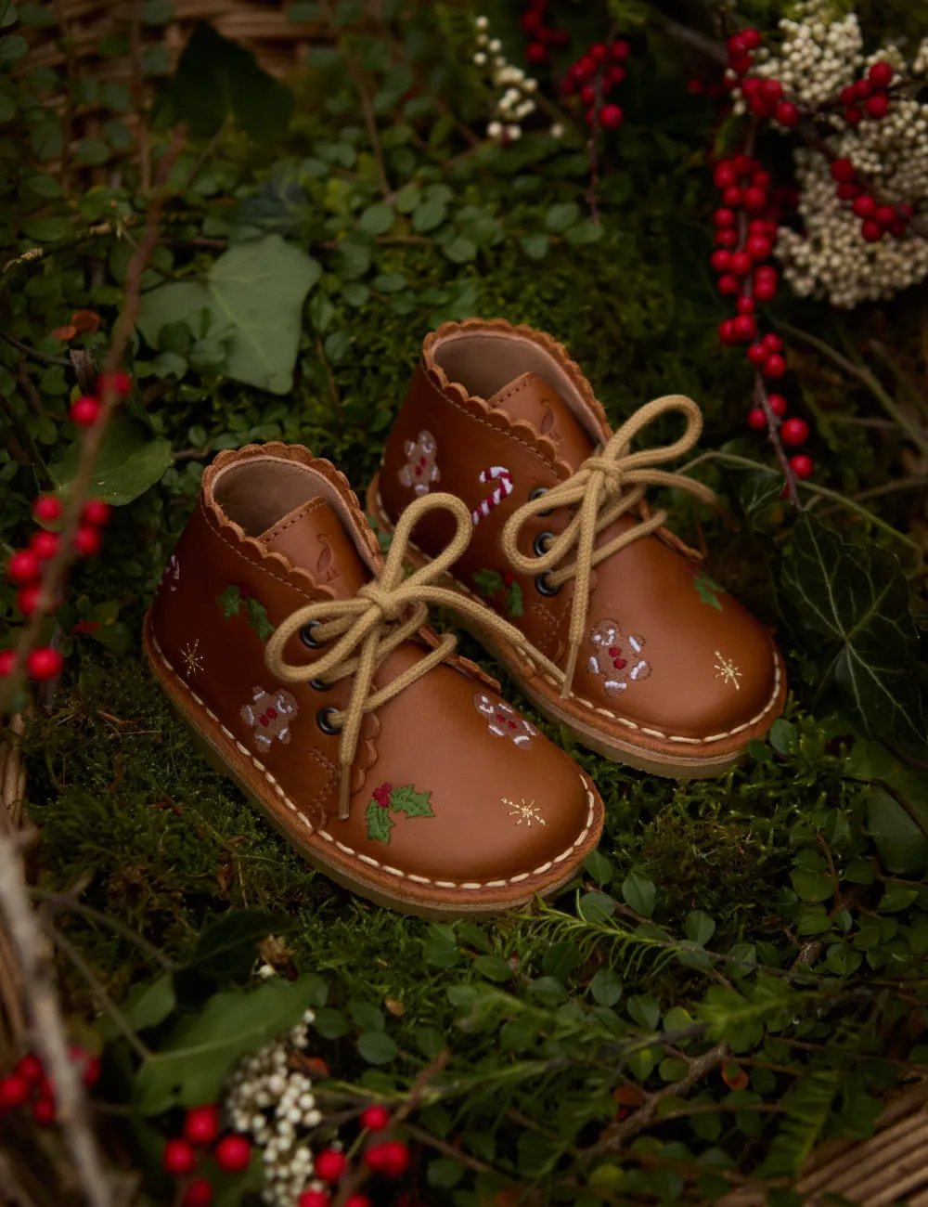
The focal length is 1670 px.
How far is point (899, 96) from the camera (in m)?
0.487
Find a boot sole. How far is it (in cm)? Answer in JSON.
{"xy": [328, 846], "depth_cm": 43.8}
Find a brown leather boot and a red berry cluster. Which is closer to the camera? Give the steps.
Brown leather boot: at (358, 698), depth: about 42.2 cm
Red berry cluster: at (754, 285), depth: about 51.4 cm
Depths: 42.2 < 51.4
Closer to the camera: brown leather boot
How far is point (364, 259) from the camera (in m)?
0.528
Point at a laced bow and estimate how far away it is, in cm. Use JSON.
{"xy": [382, 629], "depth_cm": 43.1}
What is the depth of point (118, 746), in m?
0.458
